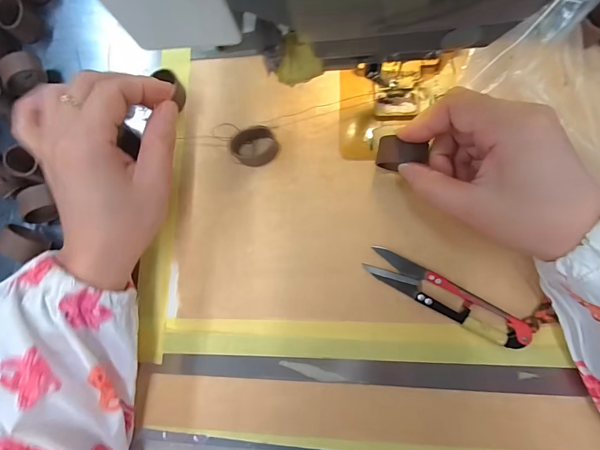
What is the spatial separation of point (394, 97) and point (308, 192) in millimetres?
90

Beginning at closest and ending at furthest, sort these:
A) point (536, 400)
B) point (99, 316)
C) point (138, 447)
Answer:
point (99, 316), point (536, 400), point (138, 447)

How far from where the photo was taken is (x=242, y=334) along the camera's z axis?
0.756ft

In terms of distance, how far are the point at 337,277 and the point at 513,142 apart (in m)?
0.128

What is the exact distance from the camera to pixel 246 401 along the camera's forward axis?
0.221 metres

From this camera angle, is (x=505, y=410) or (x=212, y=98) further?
(x=212, y=98)

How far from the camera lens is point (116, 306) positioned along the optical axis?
19.2 cm

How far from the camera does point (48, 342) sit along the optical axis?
17.2cm

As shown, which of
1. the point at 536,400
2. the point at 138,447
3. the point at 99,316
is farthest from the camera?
the point at 138,447

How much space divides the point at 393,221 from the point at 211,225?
0.130 m

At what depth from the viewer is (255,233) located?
0.237 m

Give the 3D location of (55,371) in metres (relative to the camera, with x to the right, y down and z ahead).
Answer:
(-0.127, 0.076, 0.172)

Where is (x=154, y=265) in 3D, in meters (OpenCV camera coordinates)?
(-0.106, 0.029, 0.242)

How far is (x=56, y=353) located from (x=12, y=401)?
2.7cm

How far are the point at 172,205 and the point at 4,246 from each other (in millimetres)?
118

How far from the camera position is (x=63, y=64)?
28.8 cm

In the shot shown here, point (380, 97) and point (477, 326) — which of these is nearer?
point (477, 326)

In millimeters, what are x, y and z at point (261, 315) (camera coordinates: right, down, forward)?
(-27, 63, 231)

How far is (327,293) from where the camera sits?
0.227 metres

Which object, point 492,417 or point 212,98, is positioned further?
point 212,98

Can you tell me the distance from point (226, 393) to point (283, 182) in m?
0.151

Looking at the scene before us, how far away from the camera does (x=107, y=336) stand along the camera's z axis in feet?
0.614

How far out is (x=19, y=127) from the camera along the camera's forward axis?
195 mm
